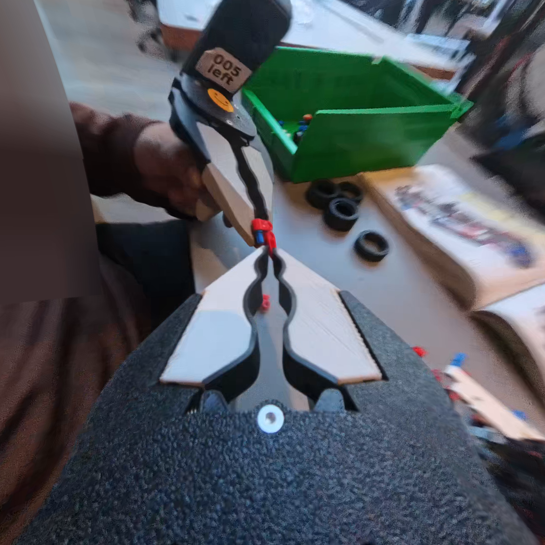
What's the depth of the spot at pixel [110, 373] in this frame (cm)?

18.5

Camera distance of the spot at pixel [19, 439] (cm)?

12.9

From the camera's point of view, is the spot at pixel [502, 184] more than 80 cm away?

no

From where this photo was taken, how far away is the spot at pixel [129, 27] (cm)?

263.3

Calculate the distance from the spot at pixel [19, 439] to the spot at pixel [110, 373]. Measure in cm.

5.8

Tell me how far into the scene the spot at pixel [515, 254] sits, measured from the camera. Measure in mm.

281

